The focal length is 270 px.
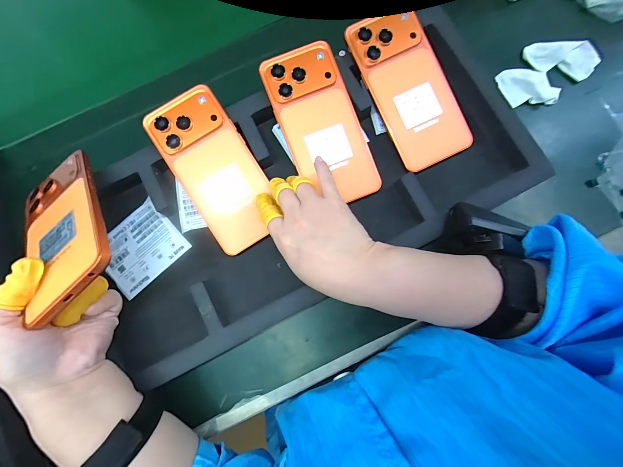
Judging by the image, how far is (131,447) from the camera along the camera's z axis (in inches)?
7.85

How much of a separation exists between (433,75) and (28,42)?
0.747 metres

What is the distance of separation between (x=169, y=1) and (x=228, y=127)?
635mm

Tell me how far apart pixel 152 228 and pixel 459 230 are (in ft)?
0.998

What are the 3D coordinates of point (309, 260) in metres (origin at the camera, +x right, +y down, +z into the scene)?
(-0.002, 0.022, 0.216)

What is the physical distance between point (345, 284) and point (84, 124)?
14.42 inches

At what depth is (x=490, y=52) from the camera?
11.98 inches

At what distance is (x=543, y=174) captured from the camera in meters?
0.260

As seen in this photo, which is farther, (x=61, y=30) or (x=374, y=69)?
(x=61, y=30)

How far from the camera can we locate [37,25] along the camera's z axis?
0.525 metres

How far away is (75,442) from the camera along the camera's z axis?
0.622ft

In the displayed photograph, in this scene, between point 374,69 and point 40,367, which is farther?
point 374,69

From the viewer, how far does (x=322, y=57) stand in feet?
0.908

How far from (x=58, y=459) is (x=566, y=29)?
61.1 centimetres

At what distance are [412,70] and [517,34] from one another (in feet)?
0.487

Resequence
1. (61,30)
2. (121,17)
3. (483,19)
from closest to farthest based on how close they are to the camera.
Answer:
(483,19) → (61,30) → (121,17)

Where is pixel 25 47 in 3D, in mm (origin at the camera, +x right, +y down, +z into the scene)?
(-556, -361, 533)

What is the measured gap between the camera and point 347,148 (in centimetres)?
27.9

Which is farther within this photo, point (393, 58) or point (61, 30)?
point (61, 30)

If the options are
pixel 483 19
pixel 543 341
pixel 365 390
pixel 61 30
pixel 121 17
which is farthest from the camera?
pixel 121 17

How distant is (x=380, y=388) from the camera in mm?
214

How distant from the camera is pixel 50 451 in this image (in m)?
0.189

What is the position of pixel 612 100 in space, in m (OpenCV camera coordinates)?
(0.333, -0.147, 0.303)
